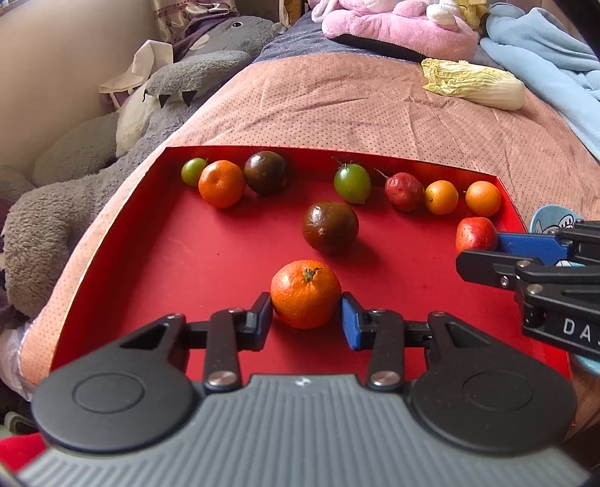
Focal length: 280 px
With x increasing rightward, is the step dx from the small green fruit at [193, 171] to the image centre positive?
Yes.
Suppose the small green fruit at [193, 171] is centered in the frame; which way should the camera turn to center the dark brown fruit at [330, 227] instead, right or left?
Right.
Sweeping your gaze up the frame from its lower edge, which would you notice first, the small green fruit at [193, 171] or the stemmed orange tangerine at [306, 294]?
The stemmed orange tangerine.
Taking x to grow rightward, would the offset dx = x_centre - x_object for the dark red fruit at [403, 186] be negative or positive?
Negative.
